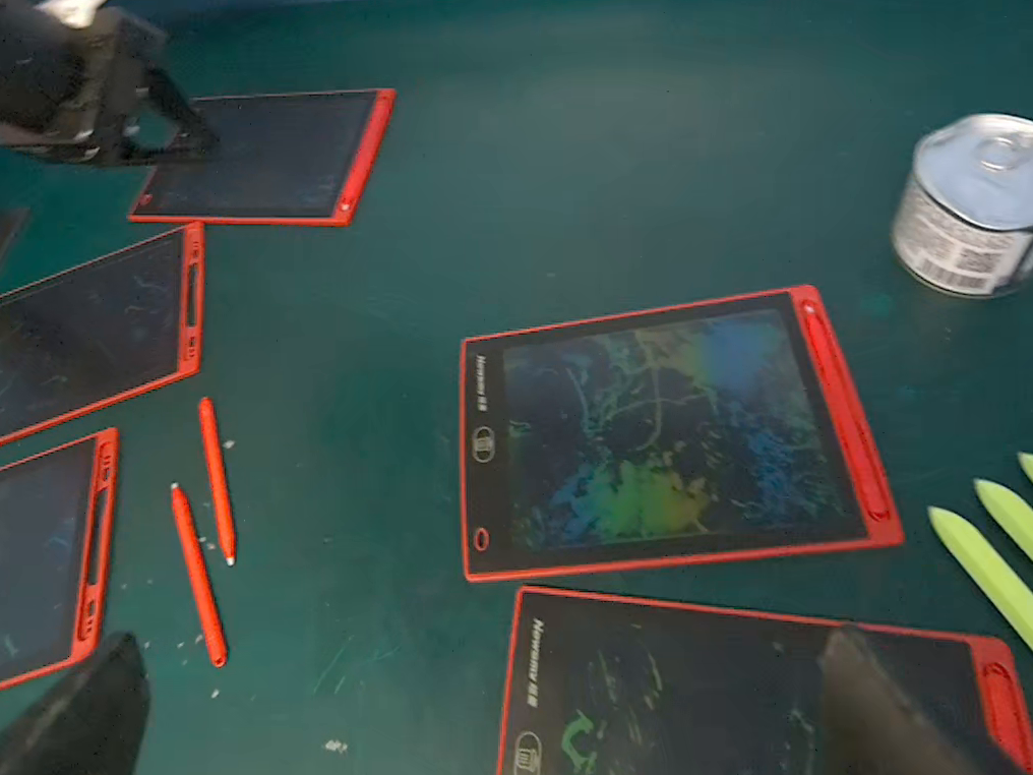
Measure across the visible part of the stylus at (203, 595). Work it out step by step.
Physical span ≈ 11.4 cm
Edge pixels: (175, 484), (221, 665)
Span in pixels = √((221 - 175)² + (665 - 484)²) = 187 px
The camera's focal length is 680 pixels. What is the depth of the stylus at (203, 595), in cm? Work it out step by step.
Distance = focal length · physical span / span in pixels = 680 · 11.4 / 187 = 41.5 cm
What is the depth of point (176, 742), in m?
0.37
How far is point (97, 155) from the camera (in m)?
0.35
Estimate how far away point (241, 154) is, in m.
0.63
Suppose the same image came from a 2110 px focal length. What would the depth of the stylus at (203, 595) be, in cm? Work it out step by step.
Distance = focal length · physical span / span in pixels = 2110 · 11.4 / 187 = 128.6 cm
